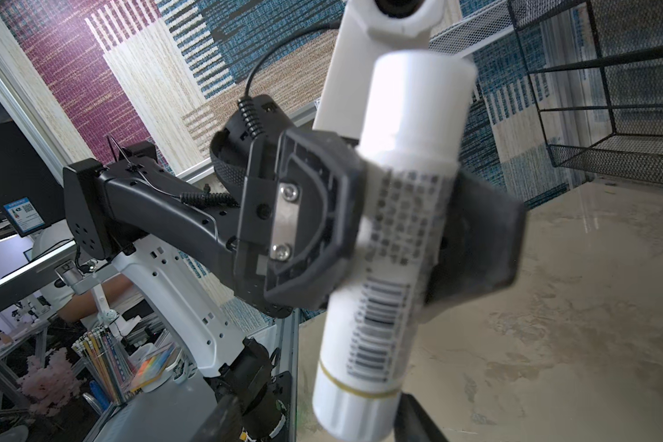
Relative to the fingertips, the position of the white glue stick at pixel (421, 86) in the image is higher.
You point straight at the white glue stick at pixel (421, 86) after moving 0.022 m to the right and 0.087 m up.
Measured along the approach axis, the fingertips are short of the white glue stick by 0.007 m.
